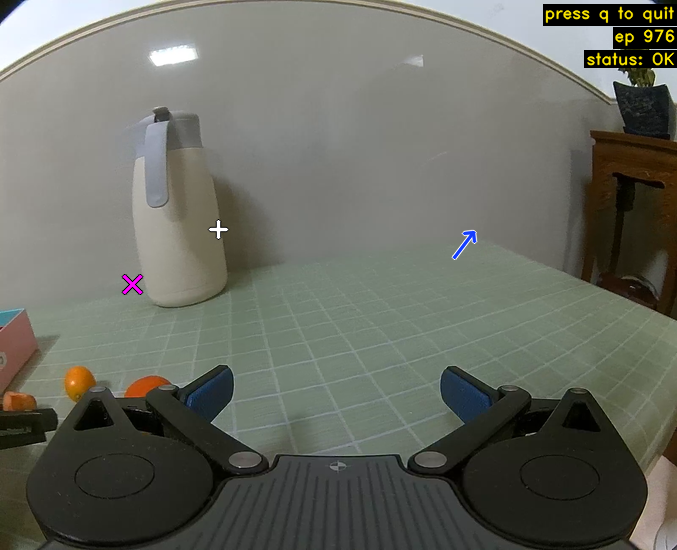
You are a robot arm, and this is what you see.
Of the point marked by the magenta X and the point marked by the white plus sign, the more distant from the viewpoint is the point marked by the magenta X.
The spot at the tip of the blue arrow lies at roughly 664 mm from the camera.
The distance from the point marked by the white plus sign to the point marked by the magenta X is 234 mm.
